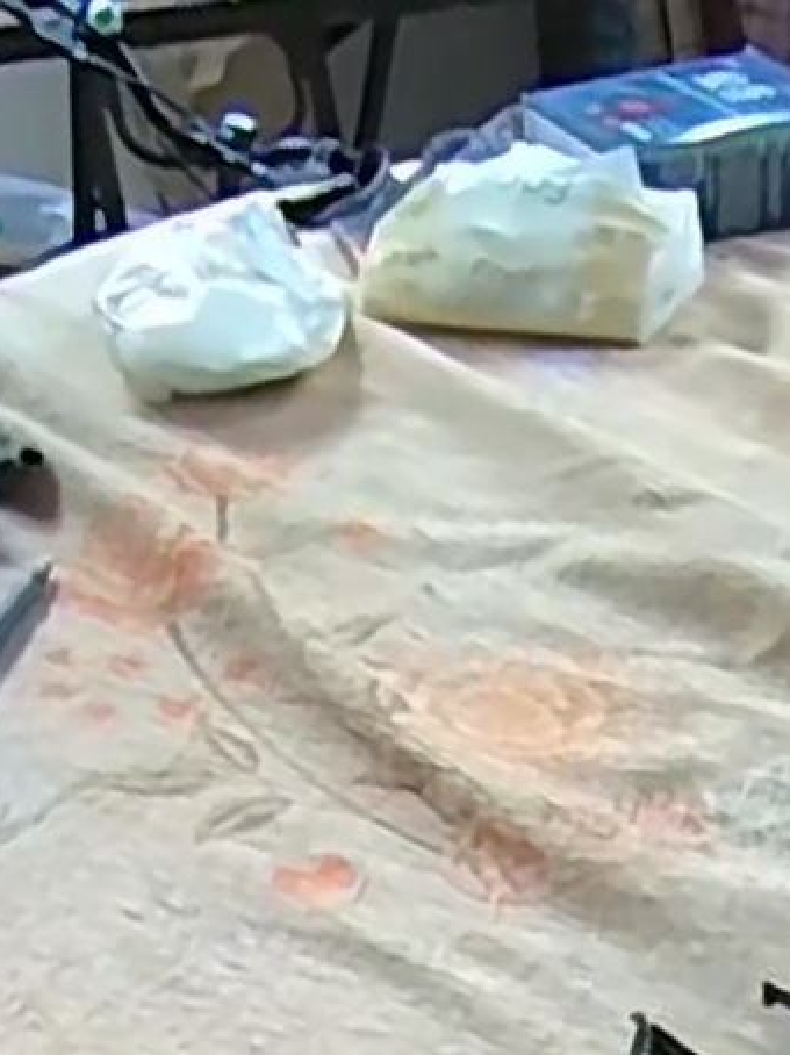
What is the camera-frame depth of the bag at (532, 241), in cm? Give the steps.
Edge pixels: (372, 230), (704, 259)
Real size across the line of sight ≈ 15.3 cm
Apparent size = √((704 - 372)² + (259 - 230)²) = 333 px
Focal length ≈ 1860 px
Distance from the camera = focal length · real size / apparent size = 1860 · 15.3 / 333 = 85.5 cm
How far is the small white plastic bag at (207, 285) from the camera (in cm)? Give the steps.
Edge pixels: (115, 366), (348, 282)
Real size across the line of sight ≈ 11.2 cm
Apparent size = √((348 - 115)² + (366 - 282)²) = 248 px
Distance from the camera = focal length · real size / apparent size = 1860 · 11.2 / 248 = 84.0 cm
